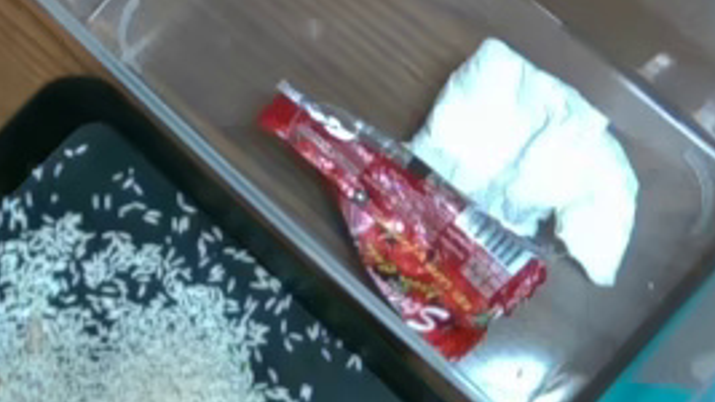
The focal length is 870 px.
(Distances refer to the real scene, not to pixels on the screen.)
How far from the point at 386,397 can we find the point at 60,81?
0.686ft

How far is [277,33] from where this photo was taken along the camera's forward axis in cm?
42.8

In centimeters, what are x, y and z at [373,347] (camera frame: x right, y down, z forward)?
(0.6, 6.6, 39.6)

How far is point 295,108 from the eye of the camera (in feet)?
1.243

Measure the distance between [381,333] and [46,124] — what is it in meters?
0.183

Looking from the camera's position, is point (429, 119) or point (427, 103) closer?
point (429, 119)

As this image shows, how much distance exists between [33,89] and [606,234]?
0.274 meters

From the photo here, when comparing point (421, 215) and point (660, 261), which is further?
point (660, 261)

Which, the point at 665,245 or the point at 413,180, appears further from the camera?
the point at 665,245

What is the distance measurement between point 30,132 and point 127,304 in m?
0.092

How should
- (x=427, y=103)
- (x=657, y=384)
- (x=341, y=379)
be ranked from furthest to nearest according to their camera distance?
(x=427, y=103) > (x=341, y=379) > (x=657, y=384)

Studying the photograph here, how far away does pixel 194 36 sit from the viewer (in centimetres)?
42.4

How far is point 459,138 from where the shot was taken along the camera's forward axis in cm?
38.8

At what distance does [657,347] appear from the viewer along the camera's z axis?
392 millimetres

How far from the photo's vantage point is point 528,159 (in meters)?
0.384

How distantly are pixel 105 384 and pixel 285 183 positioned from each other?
12.4cm

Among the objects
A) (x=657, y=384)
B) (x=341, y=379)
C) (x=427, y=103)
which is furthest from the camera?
(x=427, y=103)

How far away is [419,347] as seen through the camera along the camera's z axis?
32.2 centimetres

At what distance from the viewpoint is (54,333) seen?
38.7cm

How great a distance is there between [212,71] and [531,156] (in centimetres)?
15.4

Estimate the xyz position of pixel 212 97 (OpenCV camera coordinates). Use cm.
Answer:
(-7.1, -4.9, 41.8)

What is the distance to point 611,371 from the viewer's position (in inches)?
15.93

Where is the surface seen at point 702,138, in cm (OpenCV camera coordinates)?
(15.7, -2.8, 42.9)
